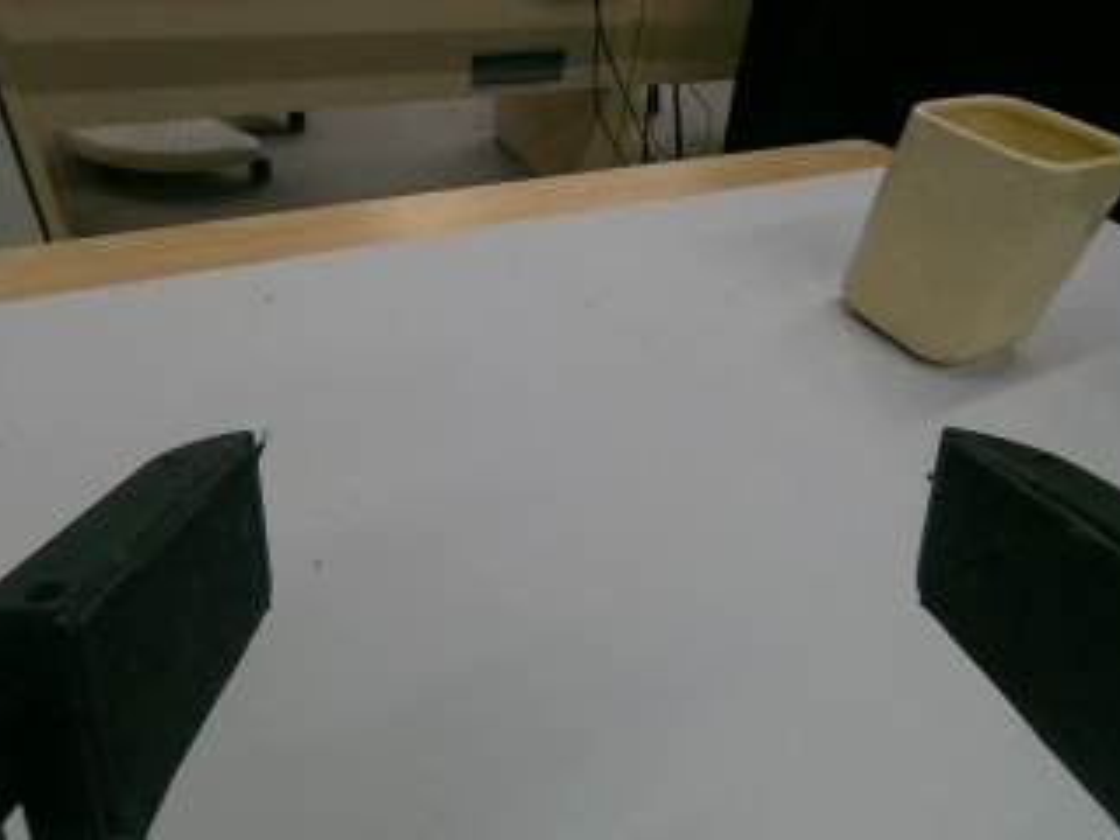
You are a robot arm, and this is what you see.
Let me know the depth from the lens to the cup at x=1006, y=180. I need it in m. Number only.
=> 0.326
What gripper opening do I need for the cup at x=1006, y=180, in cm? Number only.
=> 9.5
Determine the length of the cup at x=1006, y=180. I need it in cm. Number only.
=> 13.5
